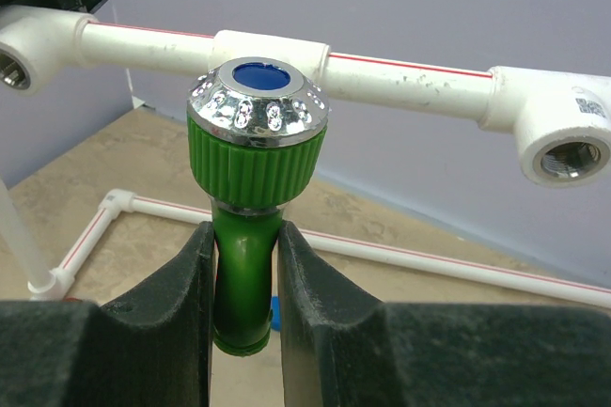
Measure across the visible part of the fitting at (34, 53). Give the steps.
Physical span ~ 5.3 cm
Endpoints: (30, 94), (40, 9)
Span in pixels = sqrt((40 - 30)**2 + (94 - 9)**2) = 86 px
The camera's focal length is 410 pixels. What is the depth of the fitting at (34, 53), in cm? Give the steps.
Distance from the camera = focal length * physical span / span in pixels = 410 * 5.3 / 86 = 25.3 cm
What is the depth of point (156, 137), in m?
0.819
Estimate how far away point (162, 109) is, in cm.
90.4
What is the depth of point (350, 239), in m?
0.605
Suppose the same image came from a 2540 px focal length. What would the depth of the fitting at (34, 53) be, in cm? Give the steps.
Distance from the camera = focal length * physical span / span in pixels = 2540 * 5.3 / 86 = 156.5 cm
